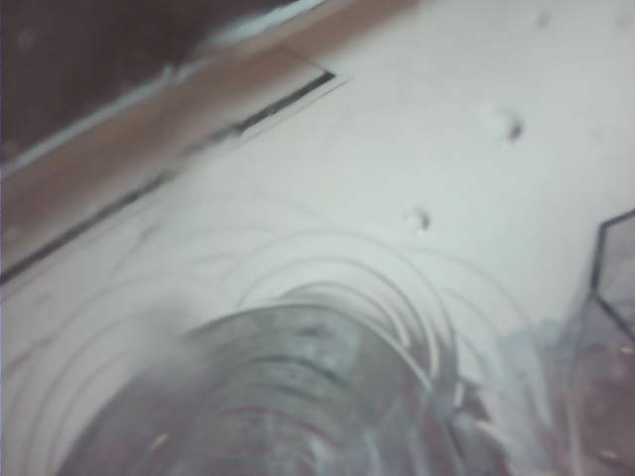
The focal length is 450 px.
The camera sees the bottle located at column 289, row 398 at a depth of 24.7cm.
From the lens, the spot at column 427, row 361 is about 25.8cm away.
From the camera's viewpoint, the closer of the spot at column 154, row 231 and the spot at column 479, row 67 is the spot at column 154, row 231.
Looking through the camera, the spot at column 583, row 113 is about 34.5cm away.
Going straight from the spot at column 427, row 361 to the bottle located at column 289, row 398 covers 8.1cm.
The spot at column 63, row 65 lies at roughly 39.8cm from the camera.
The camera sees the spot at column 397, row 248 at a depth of 29.6cm.
